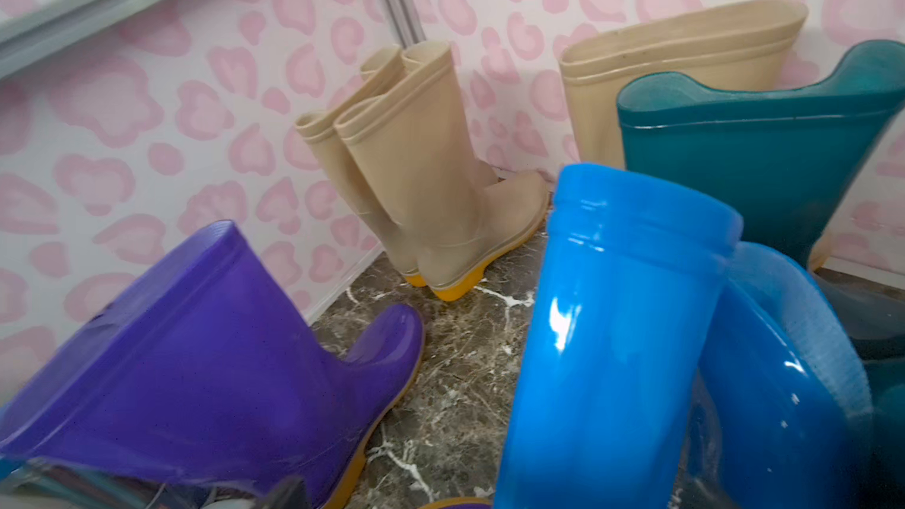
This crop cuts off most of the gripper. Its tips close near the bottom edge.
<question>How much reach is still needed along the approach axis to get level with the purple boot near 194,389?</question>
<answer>~151 mm</answer>
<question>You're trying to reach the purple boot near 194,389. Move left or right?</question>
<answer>left</answer>
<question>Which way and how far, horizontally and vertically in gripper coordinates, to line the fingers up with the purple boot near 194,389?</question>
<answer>left by 212 mm and down by 107 mm</answer>
